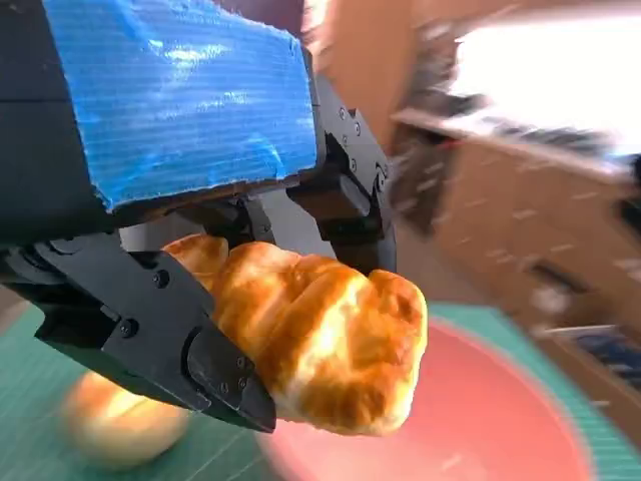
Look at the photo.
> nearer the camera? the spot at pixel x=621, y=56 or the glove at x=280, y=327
I'd need a view that shows the glove, and this one doesn't.
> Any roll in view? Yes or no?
Yes.
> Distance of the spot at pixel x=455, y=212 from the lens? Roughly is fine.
Roughly 2.5 meters.
